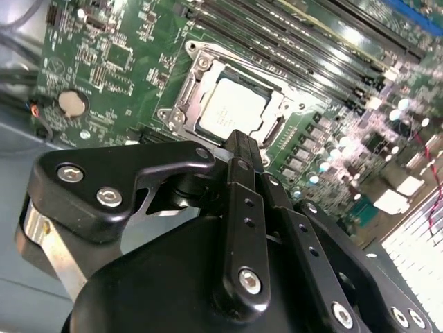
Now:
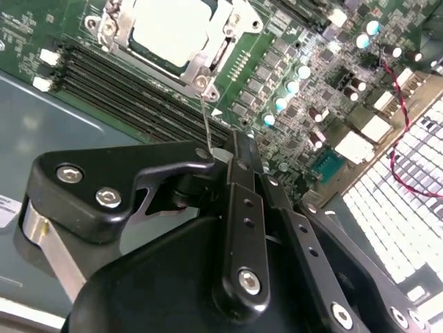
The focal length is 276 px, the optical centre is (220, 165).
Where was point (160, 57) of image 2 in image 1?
[220, 137]
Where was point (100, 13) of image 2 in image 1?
[171, 107]
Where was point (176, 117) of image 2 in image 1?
hidden
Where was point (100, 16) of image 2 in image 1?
[171, 108]
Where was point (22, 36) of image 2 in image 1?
[105, 126]
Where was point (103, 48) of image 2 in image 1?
[173, 132]
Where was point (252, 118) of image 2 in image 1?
[297, 177]
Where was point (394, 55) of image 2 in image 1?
[423, 124]
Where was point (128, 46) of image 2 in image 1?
[194, 130]
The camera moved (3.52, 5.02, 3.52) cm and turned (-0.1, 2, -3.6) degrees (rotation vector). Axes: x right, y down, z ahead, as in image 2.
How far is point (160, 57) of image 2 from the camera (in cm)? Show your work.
In image 1: (220, 137)
Lens distortion: small
With the camera's turn undone = (220, 137) rotated by (0.1, -2, 3.6) degrees = (212, 136)
Shift in y = 136 - 57 = 79 px
Pixels from centre = 136 - 165 = -29 px
Depth = (focal length * move down - pixels from centre * move ahead) / shift = (276 * 5.02 - (-29) * 3.52) / 79 = (1385.52 - (-102.08)) / 79 = 1487.6 / 79 = 18.8 cm
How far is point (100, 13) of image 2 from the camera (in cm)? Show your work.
In image 1: (171, 107)
Lens distortion: small
With the camera's turn undone = (171, 107) rotated by (0.1, -2, 3.6) degrees = (165, 103)
Shift in y = 103 - 13 = 90 px
Pixels from centre = 103 - 165 = -62 px
Depth = (focal length * move down - pixels from centre * move ahead) / shift = (276 * 5.02 - (-62) * 3.52) / 90 = (1385.52 - (-218.24)) / 90 = 1603.76 / 90 = 17.8 cm
